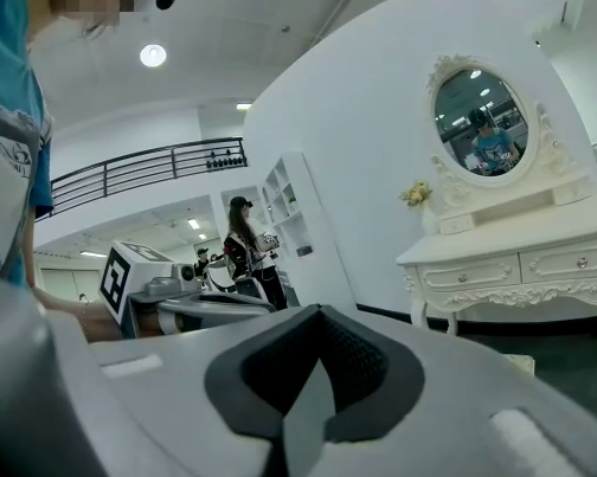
closest to lens, pixel (310, 154) or pixel (435, 313) ... pixel (435, 313)
closest to lens, pixel (244, 186) or pixel (303, 105) ... pixel (303, 105)
closest to lens, pixel (398, 224) or pixel (409, 131) ... pixel (409, 131)
depth to pixel (329, 181) ... 1.62 m
est. distance pixel (435, 313) to pixel (329, 181) ... 1.43 m
